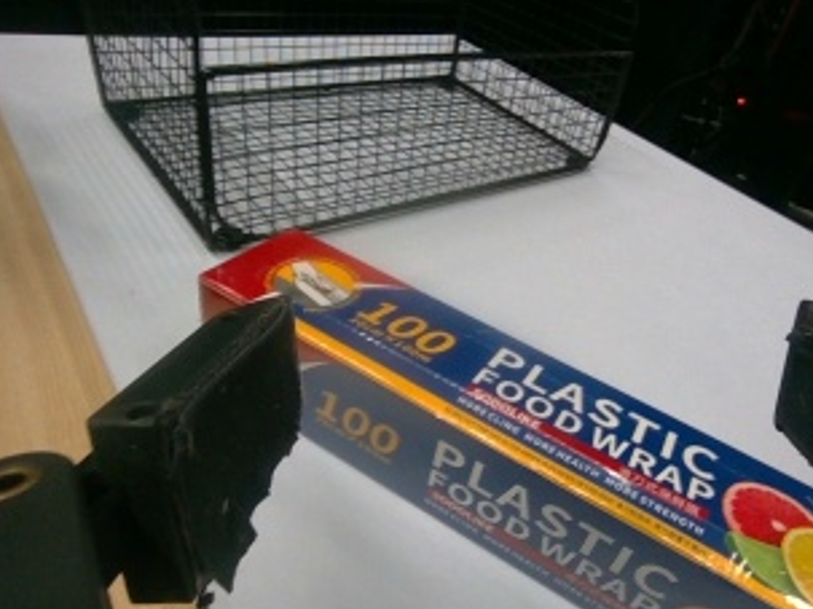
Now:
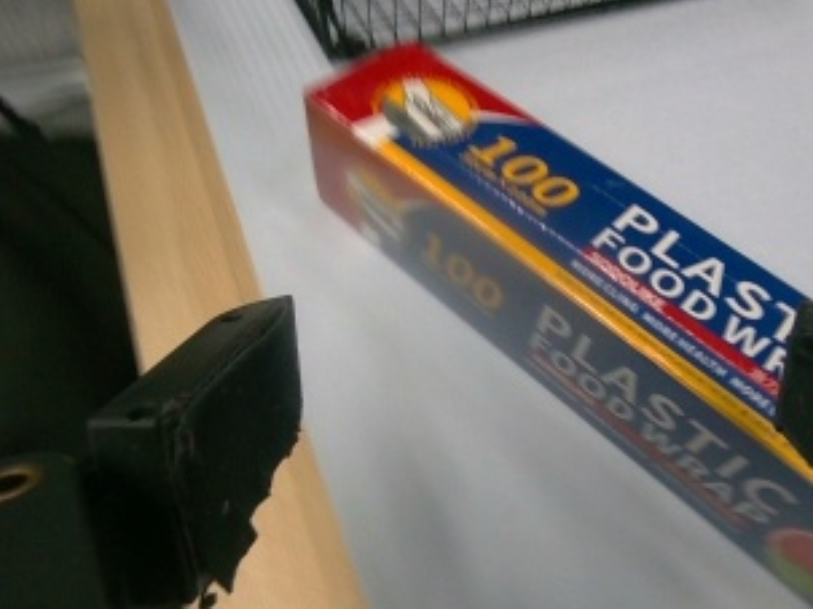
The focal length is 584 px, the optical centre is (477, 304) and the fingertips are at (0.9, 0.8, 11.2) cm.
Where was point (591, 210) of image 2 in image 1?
[468, 354]
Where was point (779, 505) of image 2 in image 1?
[665, 587]
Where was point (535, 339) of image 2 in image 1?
[432, 476]
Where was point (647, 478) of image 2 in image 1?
[551, 595]
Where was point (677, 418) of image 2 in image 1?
[568, 524]
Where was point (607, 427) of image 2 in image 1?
[507, 551]
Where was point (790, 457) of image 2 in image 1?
[664, 538]
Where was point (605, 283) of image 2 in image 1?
[488, 412]
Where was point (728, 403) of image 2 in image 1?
[606, 500]
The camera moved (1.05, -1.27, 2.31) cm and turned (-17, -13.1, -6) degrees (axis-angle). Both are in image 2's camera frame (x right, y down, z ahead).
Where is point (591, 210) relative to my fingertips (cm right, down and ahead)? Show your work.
In image 1: (468, 354)
Lens distortion: small
With the camera's turn undone = (468, 354) rotated by (17, 13.1, 6) degrees = (609, 183)
Parallax in y = 183 - 210 = -27 px
Pixels from centre = 183 - 304 = -121 px
Depth = (focal length * move down - pixels from centre * move ahead) / parallax = (584 * (-1.27) - (-121) * 2.31) / (-27) = (-741.68 - (-279.51)) / (-27) = -462.17 / (-27) = 17.1 cm
Right of the camera = (x - centre x) * depth / focal length = (591 - 477) * 17.1 / 584 = 3.3 cm
Down from the camera = (y - centre y) * depth / focal length = (210 - 304) * 17.1 / 584 = -2.8 cm
From the fingertips = (right, down, depth) - fingertips = (3.3, -2.8, 17.1) - (0.9, 0.8, 11.2) = (2.4, -3.6, 5.9) cm
Between the fingers? no
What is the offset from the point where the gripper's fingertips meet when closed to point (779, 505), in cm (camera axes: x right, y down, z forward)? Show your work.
In image 1: (665, 587)
Lens distortion: small
With the camera's turn undone = (665, 587) rotated by (17, 13.1, 6) degrees = (776, 435)
Parallax in y = 435 - 505 = -70 px
Pixels from centre = 435 - 304 = 131 px
Depth = (focal length * move down - pixels from centre * move ahead) / parallax = (584 * (-1.27) - 131 * 2.31) / (-70) = (-741.68 - 302.61) / (-70) = -1044.29 / (-70) = 14.9 cm
Right of the camera = (x - centre x) * depth / focal length = (779 - 477) * 14.9 / 584 = 7.7 cm
Down from the camera = (y - centre y) * depth / focal length = (505 - 304) * 14.9 / 584 = 5.1 cm
From the fingertips = (right, down, depth) - fingertips = (7.7, 5.1, 14.9) - (0.9, 0.8, 11.2) = (6.8, 4.3, 3.7) cm
Between the fingers? no
